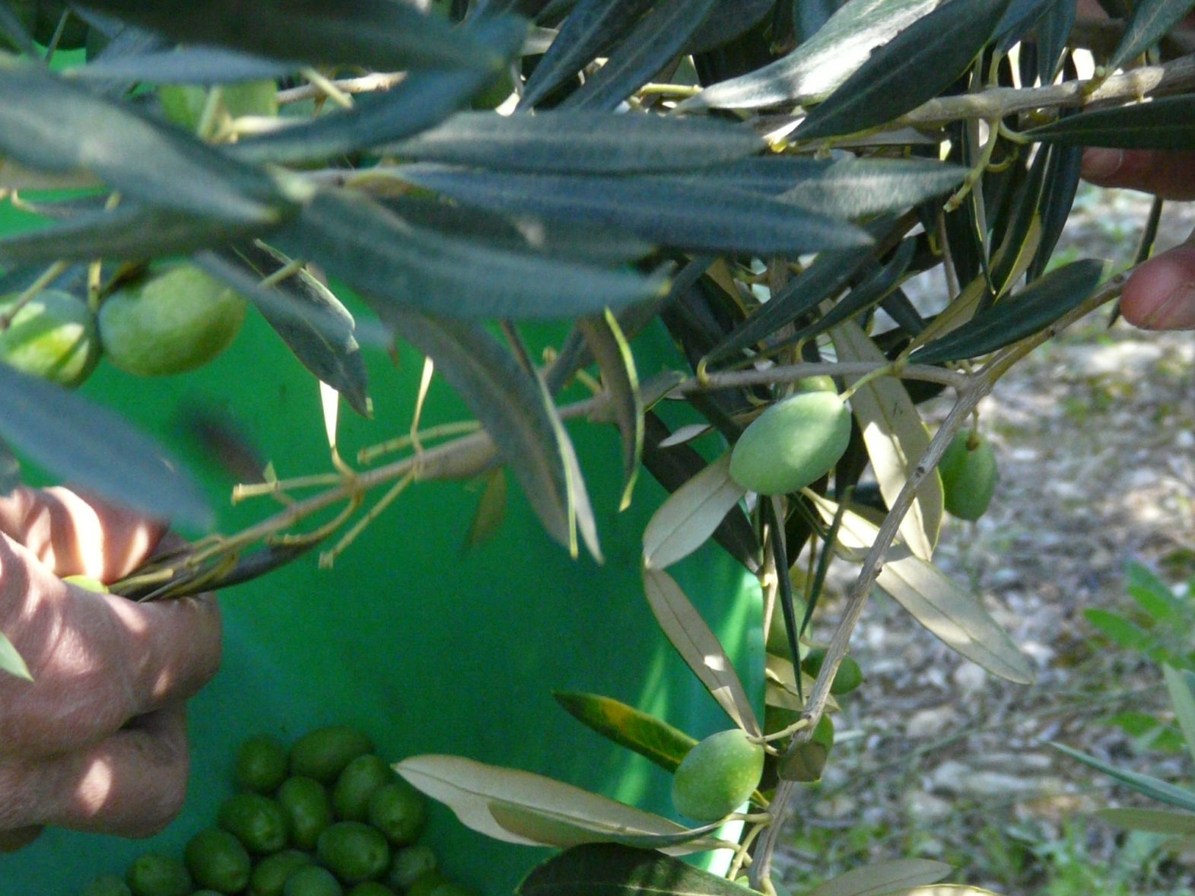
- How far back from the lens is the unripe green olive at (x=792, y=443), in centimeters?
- The depth is 48.1 cm.
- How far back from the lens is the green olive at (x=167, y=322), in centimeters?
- The depth is 37.5 cm.
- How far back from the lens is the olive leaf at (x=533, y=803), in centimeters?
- The depth is 52.3 cm.
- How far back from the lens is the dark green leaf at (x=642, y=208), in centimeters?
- The depth is 37.4 cm.
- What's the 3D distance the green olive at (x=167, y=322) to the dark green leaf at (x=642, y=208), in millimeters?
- 68 mm
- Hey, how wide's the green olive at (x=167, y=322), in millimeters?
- 20 mm, roughly.
